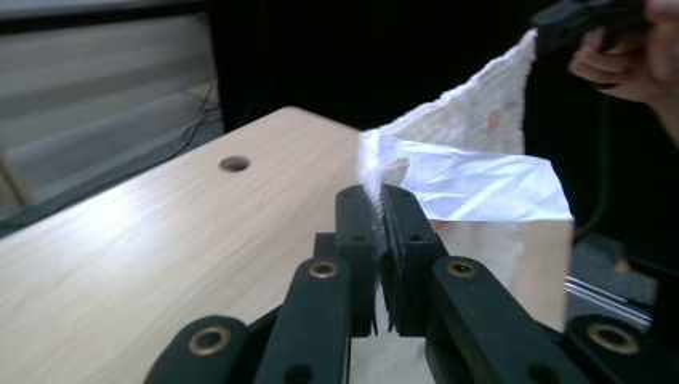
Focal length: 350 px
Prompt: The spot at pixel column 34, row 68 is how far from the camera? Answer in centimetres. Digits only.
Response: 117.6

Prompt: The spot at pixel column 149, row 210 is how far from the camera? Answer in centimetres. Digits only.
Response: 47.6

Prompt: The spot at pixel column 250, row 138 is how far from the camera? Answer in centimetres. Digits only.
Response: 65.5

Prompt: The spot at pixel column 53, row 284 is how far from the camera? Answer in centimetres. Digits only.
Response: 37.2

Prompt: The spot at pixel column 333, row 352 is how far from the camera? Answer in centimetres. Digits only.
Response: 4.9

Prompt: The spot at pixel column 184, row 71 is how far from the camera? Answer in centimetres. Digits only.
Response: 163.6

